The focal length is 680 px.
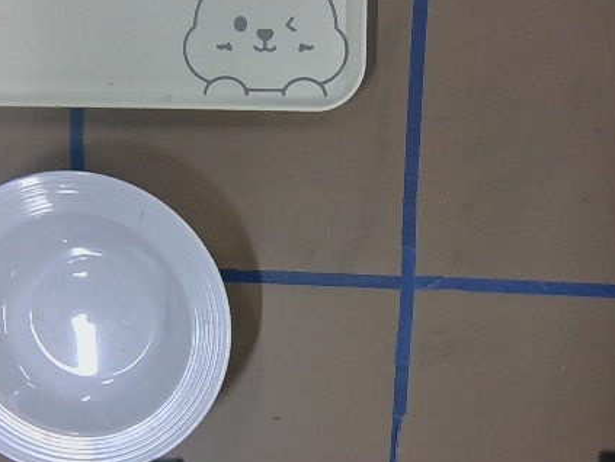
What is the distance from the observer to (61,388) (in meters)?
0.520

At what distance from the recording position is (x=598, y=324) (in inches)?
19.26

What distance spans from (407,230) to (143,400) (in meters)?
0.234

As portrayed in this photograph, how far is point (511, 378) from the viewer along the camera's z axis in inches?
19.71

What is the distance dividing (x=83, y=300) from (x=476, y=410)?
0.306 m

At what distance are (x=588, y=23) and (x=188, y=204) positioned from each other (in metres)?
0.310

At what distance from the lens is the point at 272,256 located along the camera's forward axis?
50.3 centimetres

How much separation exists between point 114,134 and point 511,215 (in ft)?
0.964

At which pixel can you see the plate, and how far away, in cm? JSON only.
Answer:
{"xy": [73, 321], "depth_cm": 51.7}

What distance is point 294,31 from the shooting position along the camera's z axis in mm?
474

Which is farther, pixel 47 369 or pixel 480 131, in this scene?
pixel 47 369

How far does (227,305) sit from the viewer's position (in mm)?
478

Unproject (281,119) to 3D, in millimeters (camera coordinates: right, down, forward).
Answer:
(-19, -80, 487)

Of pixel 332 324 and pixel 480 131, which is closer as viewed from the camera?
pixel 480 131

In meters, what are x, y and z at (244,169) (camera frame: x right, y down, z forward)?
(-0.045, -0.045, 0.494)

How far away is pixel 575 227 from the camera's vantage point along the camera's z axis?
1.575ft

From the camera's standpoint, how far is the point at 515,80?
46.9 cm
